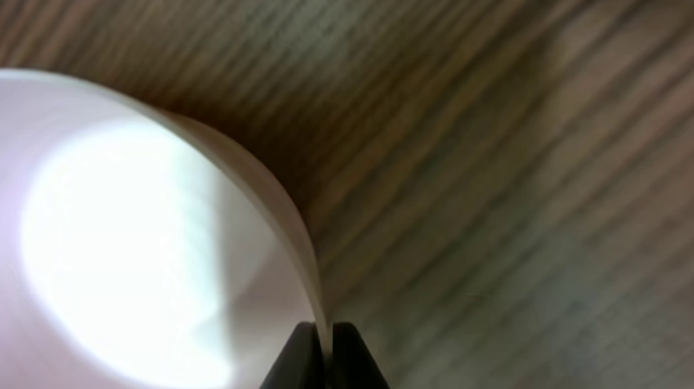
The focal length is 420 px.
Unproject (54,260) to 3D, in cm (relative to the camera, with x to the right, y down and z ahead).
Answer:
(-9.2, 2.1, 12.6)

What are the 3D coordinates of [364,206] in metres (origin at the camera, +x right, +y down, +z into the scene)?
(0.005, 0.004, 0.125)

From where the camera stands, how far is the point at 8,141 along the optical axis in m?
0.10

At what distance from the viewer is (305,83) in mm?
117

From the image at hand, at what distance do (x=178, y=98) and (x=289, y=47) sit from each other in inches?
1.41

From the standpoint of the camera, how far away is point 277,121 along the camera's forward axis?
4.71 inches

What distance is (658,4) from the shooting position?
10.9 centimetres

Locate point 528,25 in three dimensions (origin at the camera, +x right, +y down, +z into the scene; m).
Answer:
(0.047, -0.044, 0.111)

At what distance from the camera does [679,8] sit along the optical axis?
0.11 m

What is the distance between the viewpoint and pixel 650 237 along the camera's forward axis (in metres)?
0.12

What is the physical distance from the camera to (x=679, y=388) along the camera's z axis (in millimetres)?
138

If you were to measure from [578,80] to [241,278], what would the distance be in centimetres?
10.9

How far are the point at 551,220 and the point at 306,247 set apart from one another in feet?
0.23

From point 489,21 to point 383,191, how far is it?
53mm

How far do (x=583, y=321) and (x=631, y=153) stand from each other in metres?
0.05

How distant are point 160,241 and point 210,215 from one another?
19 millimetres

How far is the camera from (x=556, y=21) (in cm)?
11.1

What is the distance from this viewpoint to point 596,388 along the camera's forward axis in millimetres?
139
